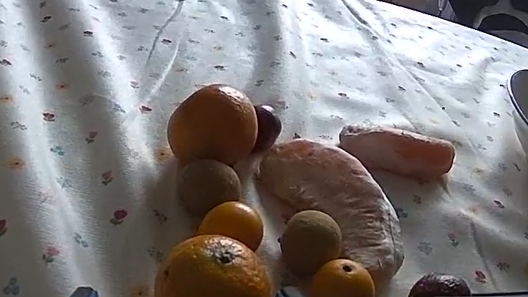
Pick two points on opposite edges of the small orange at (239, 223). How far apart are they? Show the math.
True span ≈ 2.4 cm
Endpoints: (207, 214), (263, 231)
Apparent span = √((263 - 207)² + (231 - 214)²) = 59 px
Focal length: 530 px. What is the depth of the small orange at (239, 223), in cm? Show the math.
Distance from the camera = focal length · true span / apparent span = 530 · 2.4 / 59 = 21.6 cm
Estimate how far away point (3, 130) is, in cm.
23.7
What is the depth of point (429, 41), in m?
0.476
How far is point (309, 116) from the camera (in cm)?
31.5
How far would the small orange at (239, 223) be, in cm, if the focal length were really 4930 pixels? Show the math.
Distance from the camera = focal length · true span / apparent span = 4930 · 2.4 / 59 = 200.5 cm
